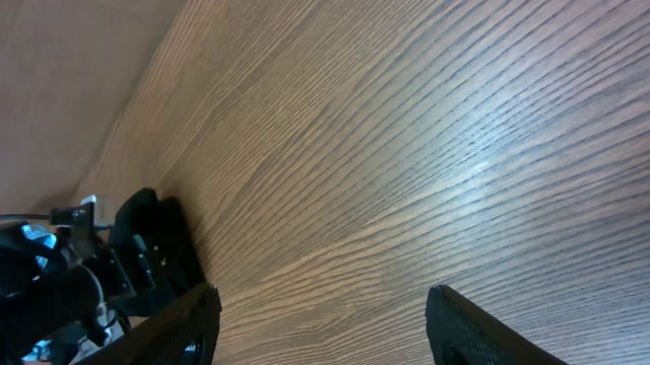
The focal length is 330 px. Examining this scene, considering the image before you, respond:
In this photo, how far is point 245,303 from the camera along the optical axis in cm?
43.5

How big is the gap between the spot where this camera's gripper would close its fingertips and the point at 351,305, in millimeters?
259

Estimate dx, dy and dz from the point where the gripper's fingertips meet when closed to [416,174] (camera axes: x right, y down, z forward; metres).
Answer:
(0.081, -0.040, 0.186)

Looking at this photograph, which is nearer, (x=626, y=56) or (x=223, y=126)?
(x=626, y=56)

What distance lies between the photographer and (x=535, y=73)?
22.3 centimetres

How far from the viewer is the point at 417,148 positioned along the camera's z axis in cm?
27.7

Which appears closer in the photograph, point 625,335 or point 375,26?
point 625,335

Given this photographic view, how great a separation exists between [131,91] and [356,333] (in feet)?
1.686

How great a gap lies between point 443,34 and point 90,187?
0.741 metres

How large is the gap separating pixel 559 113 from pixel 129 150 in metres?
0.611

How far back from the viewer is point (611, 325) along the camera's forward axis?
0.703 ft

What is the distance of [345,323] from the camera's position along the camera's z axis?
1.120 ft

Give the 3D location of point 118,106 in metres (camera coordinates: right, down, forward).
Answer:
(-0.358, -0.131, 0.574)

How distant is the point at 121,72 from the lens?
0.513 meters

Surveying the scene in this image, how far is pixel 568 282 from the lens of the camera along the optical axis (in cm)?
22.5

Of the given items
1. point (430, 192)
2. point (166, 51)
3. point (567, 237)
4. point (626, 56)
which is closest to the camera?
point (626, 56)

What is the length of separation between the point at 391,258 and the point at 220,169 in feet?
0.823

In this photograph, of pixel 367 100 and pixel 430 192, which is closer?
pixel 430 192

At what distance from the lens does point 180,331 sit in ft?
0.232

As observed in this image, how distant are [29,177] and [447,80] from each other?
2.495 ft

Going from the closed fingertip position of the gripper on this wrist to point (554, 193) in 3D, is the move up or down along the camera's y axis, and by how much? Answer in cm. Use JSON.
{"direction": "up", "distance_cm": 2.7}

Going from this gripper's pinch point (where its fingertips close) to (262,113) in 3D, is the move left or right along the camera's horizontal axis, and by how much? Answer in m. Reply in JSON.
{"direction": "left", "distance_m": 0.068}

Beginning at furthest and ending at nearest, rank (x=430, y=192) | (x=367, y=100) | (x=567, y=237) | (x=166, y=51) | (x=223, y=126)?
(x=166, y=51)
(x=223, y=126)
(x=367, y=100)
(x=430, y=192)
(x=567, y=237)

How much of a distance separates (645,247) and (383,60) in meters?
0.224

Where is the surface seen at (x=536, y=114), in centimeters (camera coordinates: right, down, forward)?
(14.9, -4.7, 22.6)

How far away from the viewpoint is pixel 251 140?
1.290 feet

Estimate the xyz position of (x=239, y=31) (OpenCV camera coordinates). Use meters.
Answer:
(-0.097, -0.176, 0.386)
